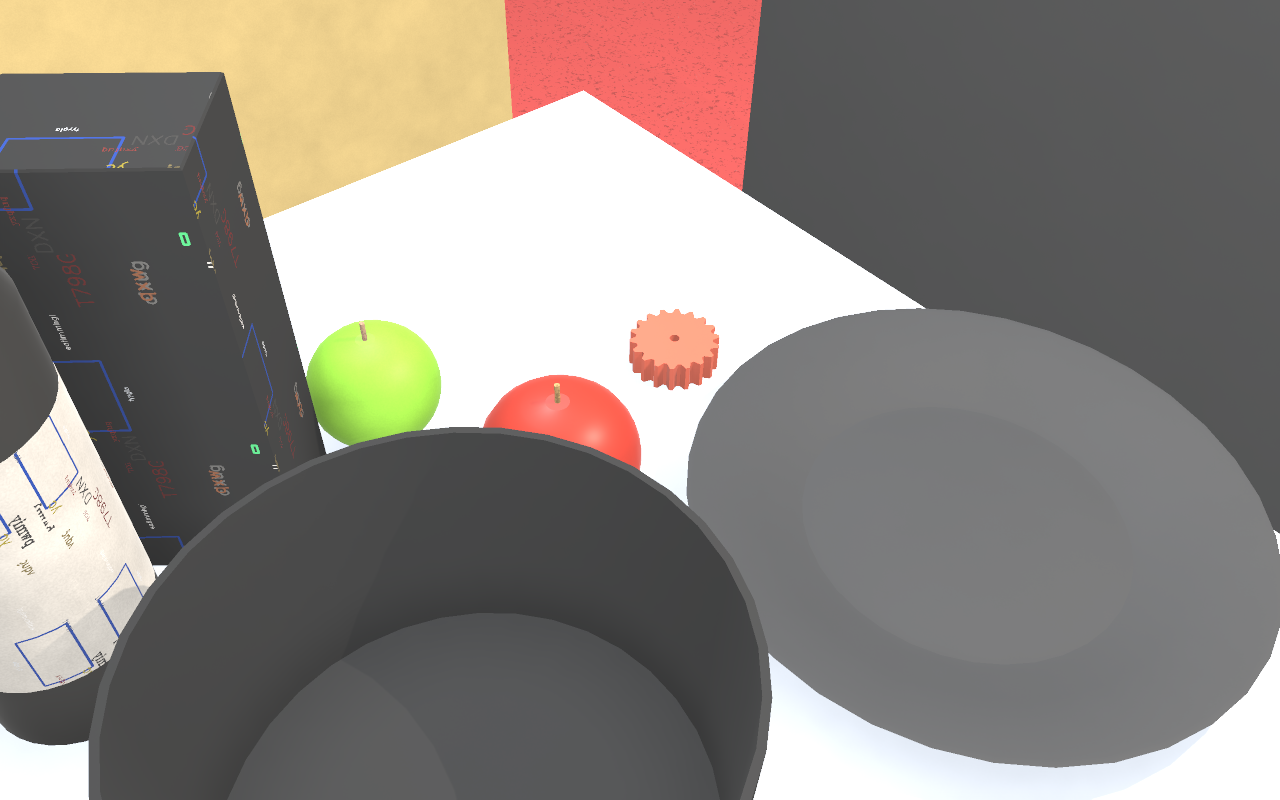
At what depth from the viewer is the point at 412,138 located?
0.865 metres

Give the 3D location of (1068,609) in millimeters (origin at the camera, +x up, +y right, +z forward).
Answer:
(-93, 189, 483)

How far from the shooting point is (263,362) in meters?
0.435

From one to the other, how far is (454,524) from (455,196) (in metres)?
0.328

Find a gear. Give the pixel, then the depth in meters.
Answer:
(673, 349), 0.580 meters

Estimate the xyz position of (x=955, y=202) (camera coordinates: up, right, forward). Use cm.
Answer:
(15.1, 24.1, 83.5)

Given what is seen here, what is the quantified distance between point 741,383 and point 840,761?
195mm

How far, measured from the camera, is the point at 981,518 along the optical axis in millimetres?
518

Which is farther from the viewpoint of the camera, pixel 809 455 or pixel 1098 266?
pixel 1098 266

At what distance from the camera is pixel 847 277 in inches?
25.68

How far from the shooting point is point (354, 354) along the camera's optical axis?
509mm

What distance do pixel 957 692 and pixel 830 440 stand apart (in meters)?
0.149

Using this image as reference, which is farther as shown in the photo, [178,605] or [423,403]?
[423,403]

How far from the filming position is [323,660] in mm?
449

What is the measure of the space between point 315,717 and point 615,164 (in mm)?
426

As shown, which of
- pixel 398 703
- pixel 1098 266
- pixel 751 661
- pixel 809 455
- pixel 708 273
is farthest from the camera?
pixel 1098 266

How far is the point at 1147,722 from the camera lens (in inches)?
16.80

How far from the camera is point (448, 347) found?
60.1 cm
